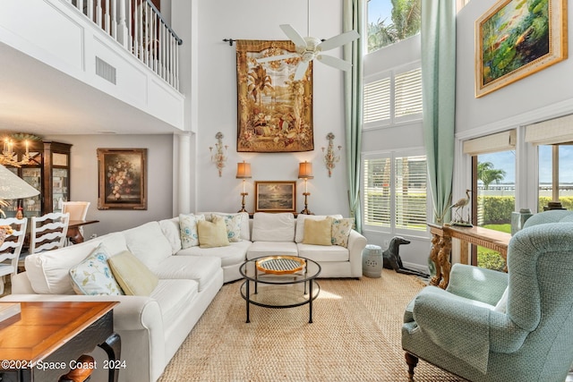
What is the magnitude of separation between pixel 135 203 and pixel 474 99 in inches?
218

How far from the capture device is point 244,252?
354 cm

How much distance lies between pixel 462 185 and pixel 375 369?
2856mm

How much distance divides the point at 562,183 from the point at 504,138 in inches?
27.6

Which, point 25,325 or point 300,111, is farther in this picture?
point 300,111

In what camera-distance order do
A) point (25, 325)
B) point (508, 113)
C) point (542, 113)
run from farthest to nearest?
point (508, 113) > point (542, 113) > point (25, 325)

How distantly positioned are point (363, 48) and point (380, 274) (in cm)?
383

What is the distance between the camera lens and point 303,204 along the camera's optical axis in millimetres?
4691

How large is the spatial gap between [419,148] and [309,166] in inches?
69.2

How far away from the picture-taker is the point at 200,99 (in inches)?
183

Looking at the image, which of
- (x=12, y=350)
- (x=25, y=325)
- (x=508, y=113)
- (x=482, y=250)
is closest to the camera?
(x=12, y=350)

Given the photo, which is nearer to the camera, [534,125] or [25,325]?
[25,325]

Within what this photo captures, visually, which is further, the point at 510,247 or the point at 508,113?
the point at 508,113

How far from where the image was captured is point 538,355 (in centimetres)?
123

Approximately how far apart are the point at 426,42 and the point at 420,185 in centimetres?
211

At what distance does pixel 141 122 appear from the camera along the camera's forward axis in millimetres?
3637

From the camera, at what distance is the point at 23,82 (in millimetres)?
2146

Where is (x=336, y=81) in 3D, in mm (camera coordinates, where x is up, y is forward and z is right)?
(2004, 4645, 912)

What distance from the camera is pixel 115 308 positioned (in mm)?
1513

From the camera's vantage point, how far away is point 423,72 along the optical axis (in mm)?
3760

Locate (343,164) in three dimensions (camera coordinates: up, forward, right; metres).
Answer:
(0.49, 4.64, 1.04)

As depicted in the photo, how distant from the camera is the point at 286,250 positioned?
3.54 m

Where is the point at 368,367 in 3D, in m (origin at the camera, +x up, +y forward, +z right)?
(-1.30, 1.86, 0.60)
